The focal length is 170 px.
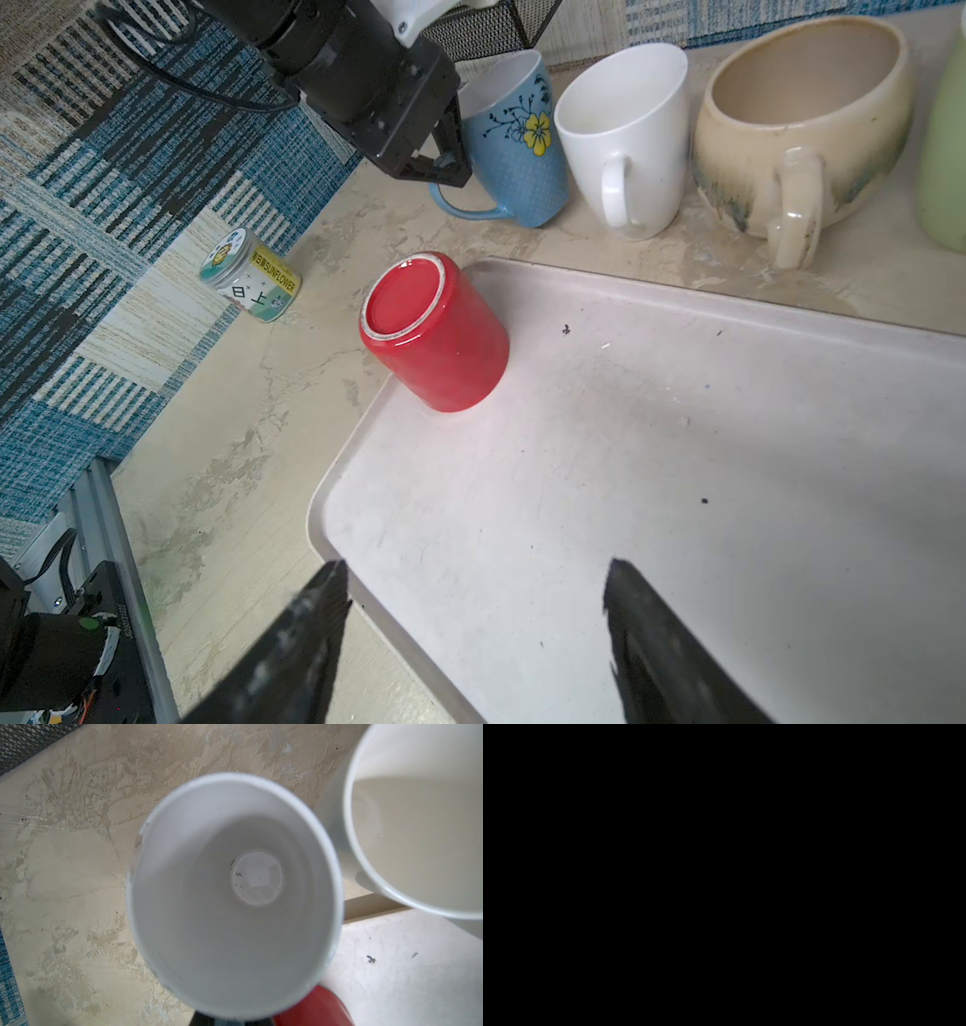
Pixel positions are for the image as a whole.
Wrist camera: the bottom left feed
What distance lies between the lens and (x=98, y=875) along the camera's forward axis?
210 millimetres

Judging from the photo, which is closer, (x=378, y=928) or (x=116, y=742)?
(x=378, y=928)

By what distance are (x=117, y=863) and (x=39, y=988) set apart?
265mm

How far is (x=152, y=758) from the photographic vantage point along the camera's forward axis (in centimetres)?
17.2

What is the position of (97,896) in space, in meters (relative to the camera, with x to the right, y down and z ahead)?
(-0.172, 0.032, 0.216)

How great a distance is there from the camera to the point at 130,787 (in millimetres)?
182

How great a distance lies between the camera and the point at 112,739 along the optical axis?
0.583 feet

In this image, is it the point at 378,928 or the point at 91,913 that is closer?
the point at 378,928

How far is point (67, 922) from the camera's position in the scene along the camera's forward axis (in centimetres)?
23.5

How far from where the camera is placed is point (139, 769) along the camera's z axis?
0.581ft

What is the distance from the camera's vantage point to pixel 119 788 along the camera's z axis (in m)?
0.185

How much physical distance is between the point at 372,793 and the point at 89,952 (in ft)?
1.200

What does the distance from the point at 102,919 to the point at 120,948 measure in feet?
0.135

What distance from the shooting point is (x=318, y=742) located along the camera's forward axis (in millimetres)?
138

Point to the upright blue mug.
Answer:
[235,906]

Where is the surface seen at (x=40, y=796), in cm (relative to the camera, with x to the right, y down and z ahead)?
(-24.1, -8.7, 21.1)

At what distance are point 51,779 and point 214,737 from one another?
207 millimetres

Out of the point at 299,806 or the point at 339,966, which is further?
the point at 339,966
